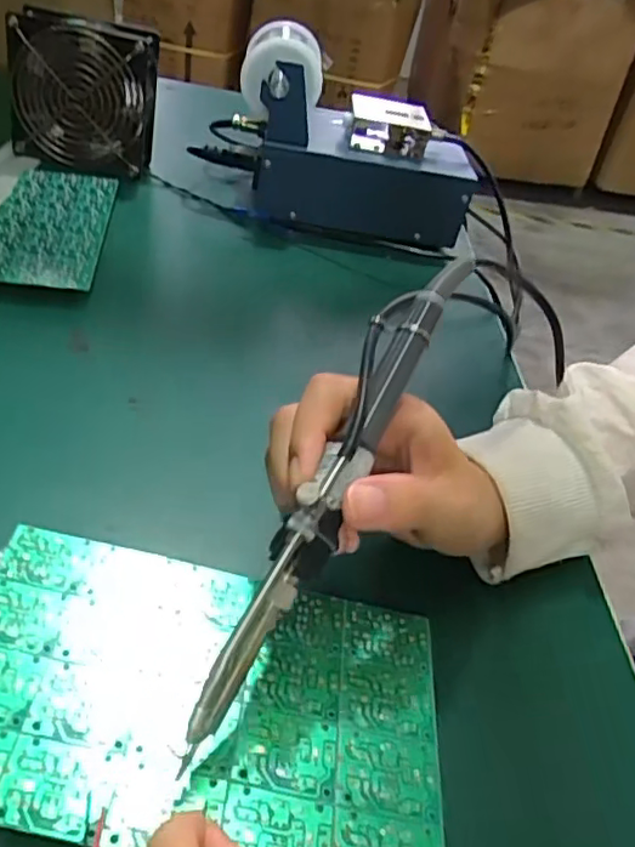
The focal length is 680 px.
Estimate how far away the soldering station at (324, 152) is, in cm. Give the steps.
Edge pixels: (240, 74), (456, 243)
True size ≈ 23.7 cm
Size in pixels = √((456 - 240)² + (243 - 74)²) = 274 px
Distance from the camera = focal length × true size / size in pixels = 680 × 23.7 / 274 = 58.8 cm
